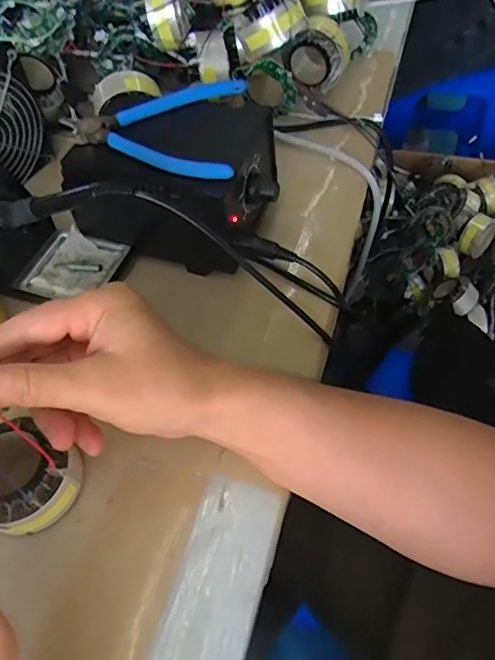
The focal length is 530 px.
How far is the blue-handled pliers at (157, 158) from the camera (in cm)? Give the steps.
Edges: (63, 122), (247, 86)
Physical span parallel to the image plane ≈ 14.4 cm
Apparent span = √((247 - 63)² + (122 - 86)²) = 187 px
Distance from the camera = focal length · physical span / apparent span = 530 · 14.4 / 187 = 40.8 cm
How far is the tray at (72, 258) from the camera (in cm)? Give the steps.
Edges: (14, 287), (130, 248)
Physical span parallel to the image plane ≈ 9.9 cm
Apparent span = √((130 - 14)² + (287 - 248)²) = 122 px
Distance from the camera = focal length · physical span / apparent span = 530 · 9.9 / 122 = 43.0 cm
